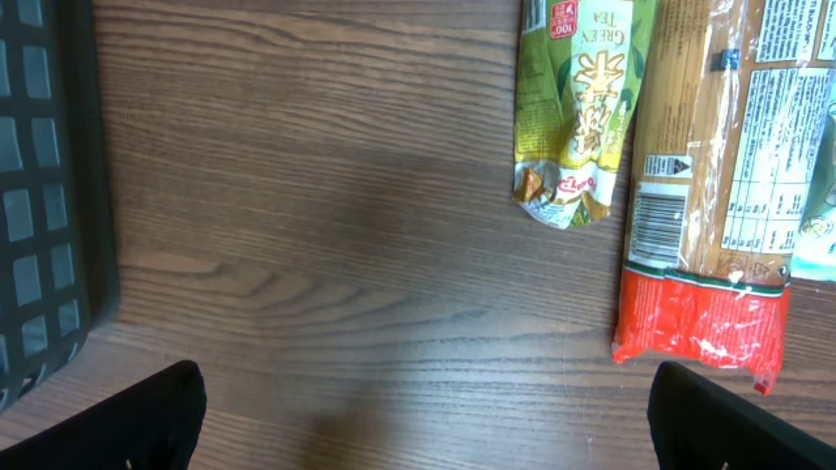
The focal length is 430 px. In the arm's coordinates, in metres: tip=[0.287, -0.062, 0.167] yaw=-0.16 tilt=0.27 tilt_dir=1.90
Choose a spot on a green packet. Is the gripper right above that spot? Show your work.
Green packet: pixel (584, 37)
Going straight down, the gripper lands at: (455, 230)
Error right in the image ≈ 0.057 m
Error up in the image ≈ 0.100 m
Image right, in the arm's axes = (cos(yaw), sin(yaw)) = (cos(-0.16), sin(-0.16)) = (0.987, -0.159)
Image up, in the arm's axes = (-sin(yaw), cos(yaw)) = (0.159, 0.987)
Move = error right · image right + error up · image up = 0.057 · (0.987, -0.159) + 0.100 · (0.159, 0.987) = (0.072, 0.090) m
New position = tip + move = (0.287, -0.062) + (0.072, 0.090) = (0.359, 0.028) m
Distance to move = √(0.072² + 0.090²) = 0.115 m
Lined up (within 0.02 m)? 0.115 ≥ 0.02, so no
